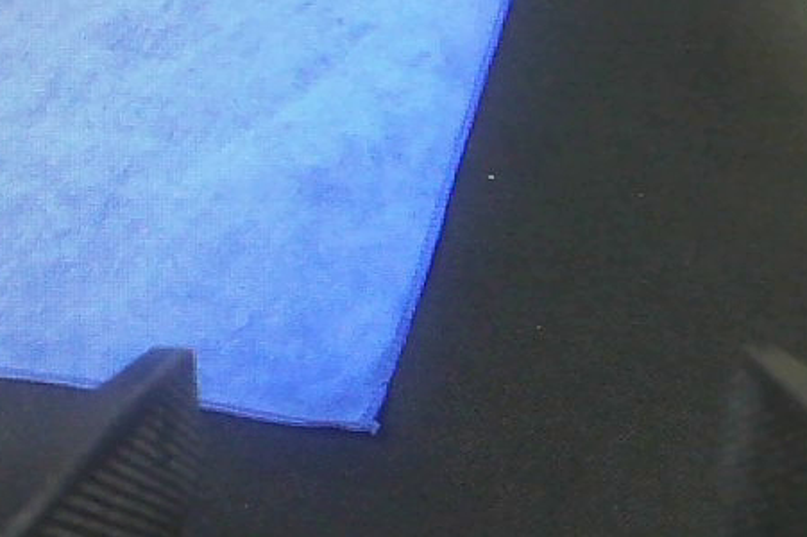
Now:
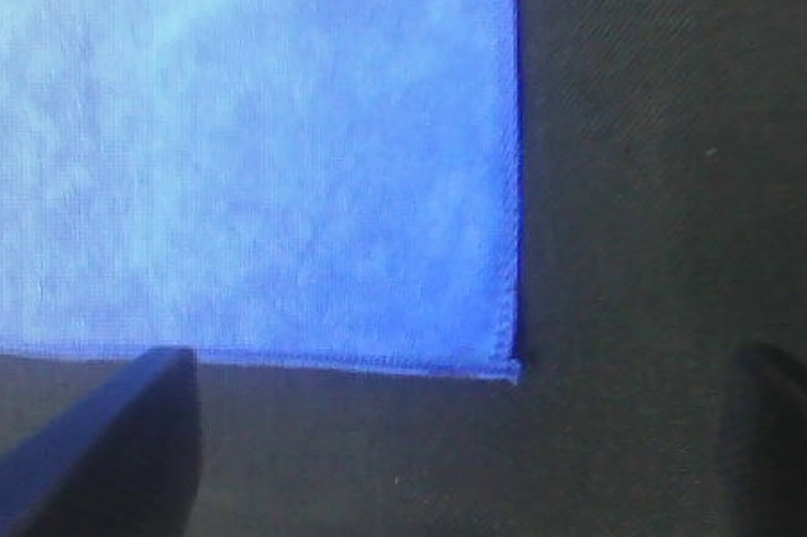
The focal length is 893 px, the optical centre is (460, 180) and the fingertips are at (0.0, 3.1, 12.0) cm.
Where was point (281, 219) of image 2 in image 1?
[227, 308]
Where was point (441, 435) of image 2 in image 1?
[291, 478]
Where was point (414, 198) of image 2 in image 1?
[335, 312]
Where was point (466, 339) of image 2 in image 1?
[342, 407]
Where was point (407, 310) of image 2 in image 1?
[302, 384]
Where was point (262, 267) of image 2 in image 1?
[197, 337]
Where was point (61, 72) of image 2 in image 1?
[94, 184]
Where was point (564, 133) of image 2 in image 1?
[447, 300]
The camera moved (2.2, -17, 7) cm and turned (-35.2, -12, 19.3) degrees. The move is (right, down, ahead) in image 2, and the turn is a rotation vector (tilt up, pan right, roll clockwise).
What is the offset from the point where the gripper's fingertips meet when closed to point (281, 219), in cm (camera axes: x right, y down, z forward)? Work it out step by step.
Match in image 1: (227, 308)
Lens distortion: small
Corrected for the turn = (227, 308) rotated by (35.2, 12, -19.3) degrees = (370, -216)
Disparity in y = -216 - 219 = -435 px
Pixels from centre = -216 - 180 = -396 px
Depth = (focal length * move down - pixels from centre * move ahead) / disparity = (893 * (-17) - (-396) * 7) / (-435) = (-15181 - (-2772)) / (-435) = -12409 / (-435) = 28.5 cm
Right of the camera = (x - centre x) * depth / focal length = (281 - 460) * 28.5 / 893 = -5.7 cm
Down from the camera = (y - centre y) * depth / focal length = (219 - 180) * 28.5 / 893 = 1.2 cm
From the fingertips = (right, down, depth) - fingertips = (-5.7, 1.2, 28.5) - (0.0, 3.1, 12.0) = (-5.7, -1.9, 16.5) cm
Between the fingers? no
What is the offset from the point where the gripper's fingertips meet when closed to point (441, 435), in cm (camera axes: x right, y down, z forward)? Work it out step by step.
Match in image 1: (291, 478)
Lens distortion: small
Corrected for the turn = (291, 478) rotated by (35.2, 12, -19.3) degrees = (495, -74)
Disparity in y = -74 - 435 = -509 px
Pixels from centre = -74 - 180 = -254 px
Depth = (focal length * move down - pixels from centre * move ahead) / disparity = (893 * (-17) - (-254) * 7) / (-509) = (-15181 - (-1778)) / (-509) = -13403 / (-509) = 26.3 cm
Right of the camera = (x - centre x) * depth / focal length = (441 - 460) * 26.3 / 893 = -0.6 cm
Down from the camera = (y - centre y) * depth / focal length = (435 - 180) * 26.3 / 893 = 7.5 cm
From the fingertips = (right, down, depth) - fingertips = (-0.6, 7.5, 26.3) - (0.0, 3.1, 12.0) = (-0.6, 4.4, 14.3) cm
Between the fingers? no
